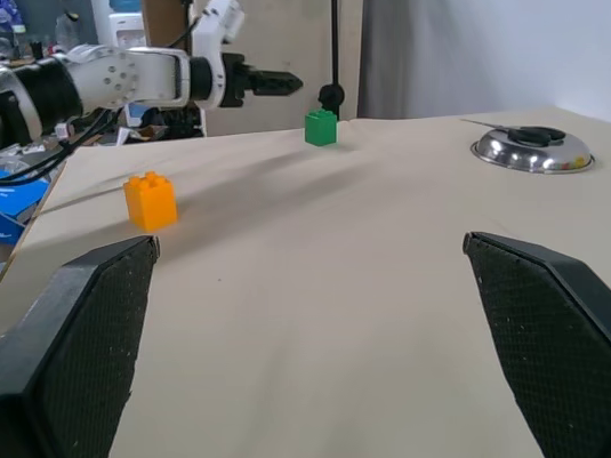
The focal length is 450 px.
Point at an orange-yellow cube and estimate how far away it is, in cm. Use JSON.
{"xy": [151, 197], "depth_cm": 38.0}
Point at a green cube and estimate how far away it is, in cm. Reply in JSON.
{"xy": [320, 123], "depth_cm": 59.9}
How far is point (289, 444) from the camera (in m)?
0.20
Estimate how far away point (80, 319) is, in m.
0.07
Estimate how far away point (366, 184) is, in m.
0.48
